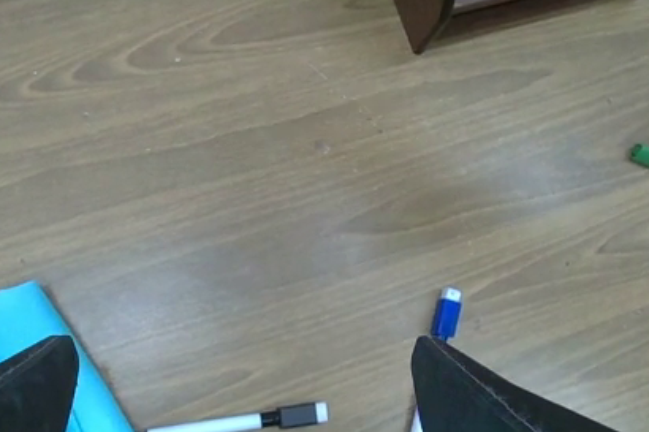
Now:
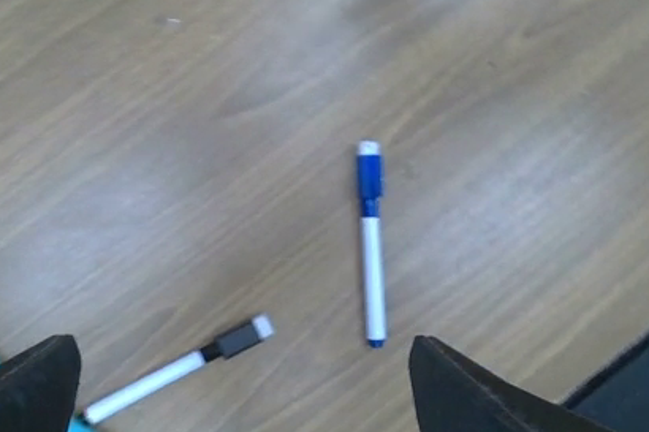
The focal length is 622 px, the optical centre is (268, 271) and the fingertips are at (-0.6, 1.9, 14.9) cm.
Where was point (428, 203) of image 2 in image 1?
[487, 357]
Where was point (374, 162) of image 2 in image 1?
[453, 307]
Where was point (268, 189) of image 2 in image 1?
[359, 300]
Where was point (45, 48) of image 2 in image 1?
[225, 134]
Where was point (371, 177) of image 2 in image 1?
[447, 319]
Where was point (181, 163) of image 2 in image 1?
[297, 256]
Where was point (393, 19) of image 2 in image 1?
[497, 203]
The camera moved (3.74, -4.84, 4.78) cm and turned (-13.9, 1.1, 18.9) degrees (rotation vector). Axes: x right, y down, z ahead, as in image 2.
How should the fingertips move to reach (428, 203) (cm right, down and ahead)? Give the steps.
In image 1: (487, 357)
Lens distortion: small
Corrected for the turn = (487, 357) rotated by (13.9, -1.1, -18.9) degrees = (467, 134)
Disparity in y = 134 - 203 = -69 px
Pixels from centre = 134 - 271 = -137 px
Depth = (focal length · move down - pixels from centre · move ahead) / disparity = (622 · (-4.84) - (-137) · 4.78) / (-69) = (-3010.48 - (-654.86)) / (-69) = -2355.62 / (-69) = 34.1 cm
Right of the camera = (x - centre x) · depth / focal length = (428 - 268) · 34.1 / 622 = 8.8 cm
Down from the camera = (y - centre y) · depth / focal length = (203 - 271) · 34.1 / 622 = -3.7 cm
Offset = (right, down, depth) - fingertips = (8.8, -3.7, 34.1) - (-0.6, 1.9, 14.9) = (9.4, -5.6, 19.2) cm
If I closed now, would that point be between the fingertips? no
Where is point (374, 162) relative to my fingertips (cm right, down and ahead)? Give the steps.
In image 1: (453, 307)
Lens distortion: small
Corrected for the turn = (453, 307) rotated by (13.9, -1.1, -18.9) degrees = (422, 96)
Disparity in y = 96 - 162 = -66 px
Pixels from centre = 96 - 271 = -175 px
Depth = (focal length · move down - pixels from centre · move ahead) / disparity = (622 · (-4.84) - (-175) · 4.78) / (-66) = (-3010.48 - (-836.5)) / (-66) = -2173.98 / (-66) = 32.9 cm
Right of the camera = (x - centre x) · depth / focal length = (374 - 268) · 32.9 / 622 = 5.6 cm
Down from the camera = (y - centre y) · depth / focal length = (162 - 271) · 32.9 / 622 = -5.8 cm
Offset = (right, down, depth) - fingertips = (5.6, -5.8, 32.9) - (-0.6, 1.9, 14.9) = (6.2, -7.7, 18.0) cm
If I closed now, would that point be between the fingertips? no
